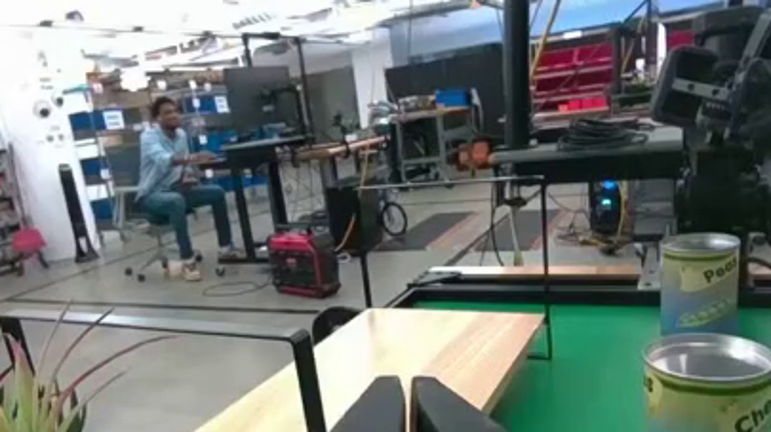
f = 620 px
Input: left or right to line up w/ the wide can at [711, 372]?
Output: right
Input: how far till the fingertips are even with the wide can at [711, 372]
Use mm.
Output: 201
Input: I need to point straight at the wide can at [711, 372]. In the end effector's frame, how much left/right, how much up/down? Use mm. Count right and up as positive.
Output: 184, -97
